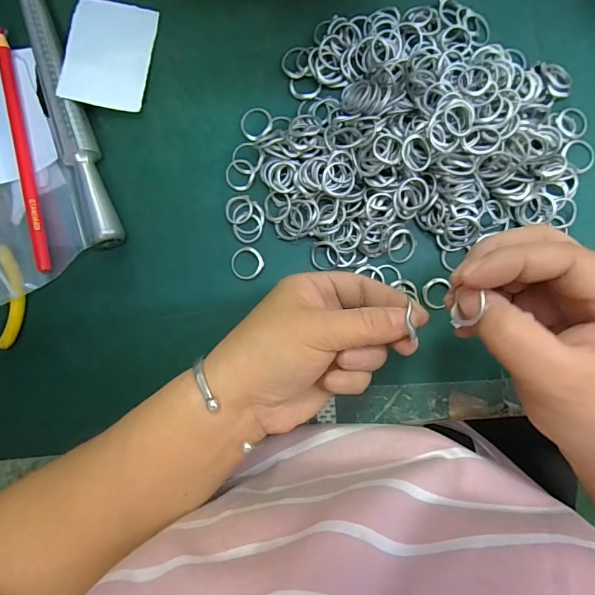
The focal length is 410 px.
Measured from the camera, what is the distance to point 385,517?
0.636ft

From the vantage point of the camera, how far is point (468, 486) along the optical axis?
0.23 meters

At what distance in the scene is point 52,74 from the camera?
0.867ft

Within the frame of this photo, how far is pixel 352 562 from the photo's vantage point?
17.3cm

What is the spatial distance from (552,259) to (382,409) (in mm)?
150

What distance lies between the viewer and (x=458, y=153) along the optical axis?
0.826ft

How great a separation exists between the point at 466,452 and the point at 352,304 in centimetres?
11.1

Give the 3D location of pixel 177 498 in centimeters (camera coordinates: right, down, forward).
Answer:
(-6.2, 10.4, 20.9)

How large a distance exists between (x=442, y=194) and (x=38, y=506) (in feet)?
0.92

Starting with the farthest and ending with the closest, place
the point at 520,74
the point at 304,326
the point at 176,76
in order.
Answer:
the point at 176,76, the point at 520,74, the point at 304,326

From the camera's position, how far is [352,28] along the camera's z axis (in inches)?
10.62

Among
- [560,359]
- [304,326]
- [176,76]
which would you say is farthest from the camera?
[176,76]

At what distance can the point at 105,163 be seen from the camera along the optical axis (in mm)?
282

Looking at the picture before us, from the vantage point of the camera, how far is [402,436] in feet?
0.83

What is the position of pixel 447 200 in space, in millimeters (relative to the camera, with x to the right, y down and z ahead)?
(94, -61, 255)

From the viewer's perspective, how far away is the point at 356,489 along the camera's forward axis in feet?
0.68

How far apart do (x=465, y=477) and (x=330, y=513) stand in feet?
0.30

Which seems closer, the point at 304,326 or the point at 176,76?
the point at 304,326

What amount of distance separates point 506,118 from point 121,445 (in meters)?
0.28

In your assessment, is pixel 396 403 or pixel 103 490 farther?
pixel 396 403

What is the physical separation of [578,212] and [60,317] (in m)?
0.36

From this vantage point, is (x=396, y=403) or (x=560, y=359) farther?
(x=396, y=403)

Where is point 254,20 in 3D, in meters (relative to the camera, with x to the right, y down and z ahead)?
(-0.029, -0.188, 0.276)
